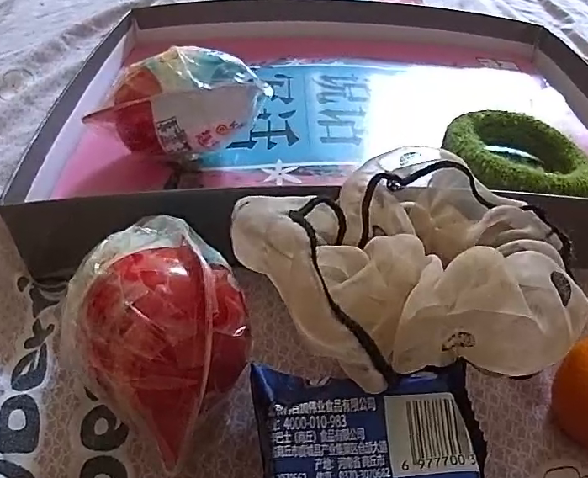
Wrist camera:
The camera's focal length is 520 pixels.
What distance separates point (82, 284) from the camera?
0.128 metres.
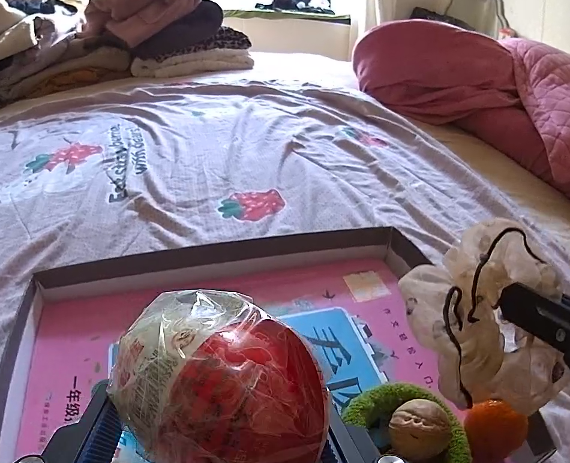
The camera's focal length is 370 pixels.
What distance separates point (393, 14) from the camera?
2.516 metres.
